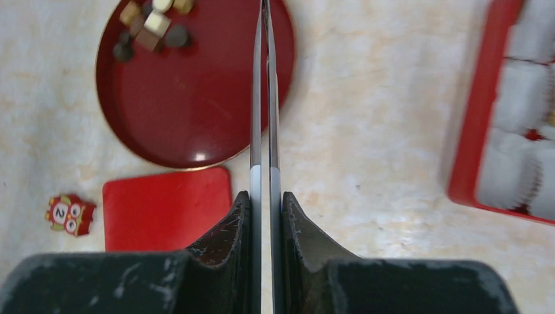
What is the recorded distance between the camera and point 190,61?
406 mm

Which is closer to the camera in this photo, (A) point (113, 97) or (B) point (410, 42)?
(B) point (410, 42)

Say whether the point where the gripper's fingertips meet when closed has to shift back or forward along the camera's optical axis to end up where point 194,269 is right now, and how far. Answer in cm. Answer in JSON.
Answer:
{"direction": "back", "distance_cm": 11.0}

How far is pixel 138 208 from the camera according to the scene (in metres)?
0.40

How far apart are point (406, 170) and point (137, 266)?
34.7cm

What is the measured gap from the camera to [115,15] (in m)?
0.42

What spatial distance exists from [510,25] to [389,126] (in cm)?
14.8

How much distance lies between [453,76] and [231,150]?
0.943 ft

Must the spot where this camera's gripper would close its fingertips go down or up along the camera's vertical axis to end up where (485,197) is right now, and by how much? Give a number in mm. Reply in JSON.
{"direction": "down", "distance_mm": 23}

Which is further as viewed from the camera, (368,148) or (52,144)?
(52,144)

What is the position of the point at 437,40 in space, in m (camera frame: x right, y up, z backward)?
(0.193, 0.143, -0.338)

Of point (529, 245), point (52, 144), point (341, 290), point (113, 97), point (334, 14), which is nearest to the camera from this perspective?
point (341, 290)

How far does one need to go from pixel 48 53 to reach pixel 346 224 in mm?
550

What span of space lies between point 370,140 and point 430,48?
0.13 metres

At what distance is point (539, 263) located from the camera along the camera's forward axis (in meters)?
0.30

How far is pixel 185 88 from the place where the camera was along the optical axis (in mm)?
405

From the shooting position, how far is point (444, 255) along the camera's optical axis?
1.050 ft

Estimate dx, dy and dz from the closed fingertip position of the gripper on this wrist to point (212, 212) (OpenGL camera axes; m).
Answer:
(-0.083, -0.052, -0.228)

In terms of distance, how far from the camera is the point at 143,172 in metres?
0.41

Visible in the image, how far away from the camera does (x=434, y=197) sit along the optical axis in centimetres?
32.7

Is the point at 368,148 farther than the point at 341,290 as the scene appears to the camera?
Yes

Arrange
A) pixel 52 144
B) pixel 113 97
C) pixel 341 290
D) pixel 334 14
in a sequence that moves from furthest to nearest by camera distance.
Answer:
1. pixel 52 144
2. pixel 113 97
3. pixel 334 14
4. pixel 341 290

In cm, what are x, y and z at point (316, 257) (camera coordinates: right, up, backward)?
(1.0, -2.5, -7.0)

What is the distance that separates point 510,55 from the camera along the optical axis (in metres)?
0.31

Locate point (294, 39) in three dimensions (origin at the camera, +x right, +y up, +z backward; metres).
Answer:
(0.020, 0.148, -0.351)

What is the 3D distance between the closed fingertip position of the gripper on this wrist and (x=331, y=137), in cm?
22.6

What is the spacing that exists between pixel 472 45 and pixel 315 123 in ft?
0.67
